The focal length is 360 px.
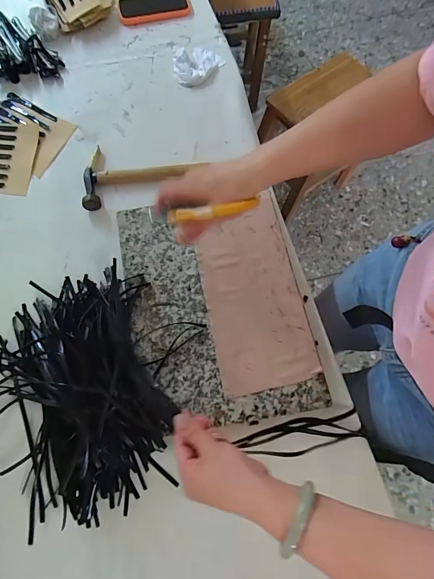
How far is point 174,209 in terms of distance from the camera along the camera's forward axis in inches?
15.65

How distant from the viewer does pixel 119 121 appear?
0.702 metres

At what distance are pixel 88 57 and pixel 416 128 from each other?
71.8 centimetres

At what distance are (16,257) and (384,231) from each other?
1365mm

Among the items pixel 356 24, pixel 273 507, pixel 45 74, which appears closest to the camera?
pixel 273 507

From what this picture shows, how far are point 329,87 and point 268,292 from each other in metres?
0.863

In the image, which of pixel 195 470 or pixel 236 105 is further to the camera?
pixel 236 105

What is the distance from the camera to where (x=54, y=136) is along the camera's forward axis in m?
0.686

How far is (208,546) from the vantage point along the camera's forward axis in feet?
1.745

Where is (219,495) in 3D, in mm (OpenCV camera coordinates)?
(0, 204, 371)

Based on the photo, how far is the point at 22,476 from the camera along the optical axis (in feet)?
1.679

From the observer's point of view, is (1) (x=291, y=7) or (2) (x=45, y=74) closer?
(2) (x=45, y=74)

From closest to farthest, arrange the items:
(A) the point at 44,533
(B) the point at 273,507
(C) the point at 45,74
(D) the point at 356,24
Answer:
(B) the point at 273,507
(A) the point at 44,533
(C) the point at 45,74
(D) the point at 356,24

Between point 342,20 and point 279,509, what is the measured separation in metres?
2.348

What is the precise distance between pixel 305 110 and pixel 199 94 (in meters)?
0.464

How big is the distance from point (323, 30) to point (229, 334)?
6.706 feet

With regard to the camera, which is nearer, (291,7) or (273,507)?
(273,507)

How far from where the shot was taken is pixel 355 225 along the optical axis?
1.500 m

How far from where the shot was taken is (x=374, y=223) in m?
1.502

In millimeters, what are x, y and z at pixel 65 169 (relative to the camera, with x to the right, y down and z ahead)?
(-305, -240, 670)

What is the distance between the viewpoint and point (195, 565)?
0.514 m

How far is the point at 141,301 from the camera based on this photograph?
1.875 feet

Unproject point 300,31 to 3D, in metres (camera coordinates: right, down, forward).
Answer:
(0.439, -1.382, 1.861)
